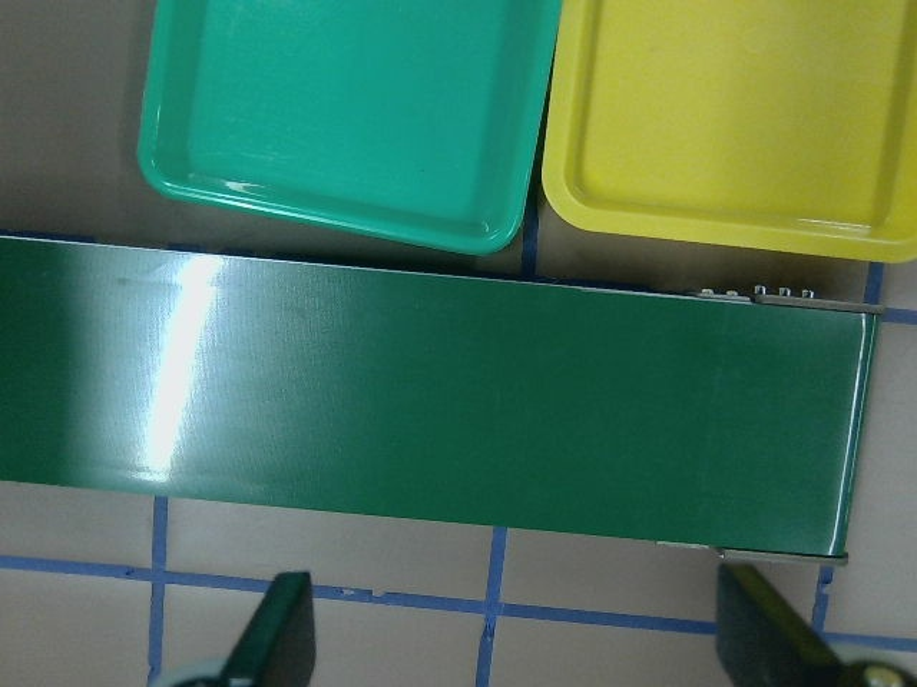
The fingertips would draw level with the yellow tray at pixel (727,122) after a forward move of 0.301 metres.
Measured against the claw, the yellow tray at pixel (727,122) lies right.
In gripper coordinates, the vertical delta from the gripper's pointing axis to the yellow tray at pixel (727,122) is 0.172 metres up.
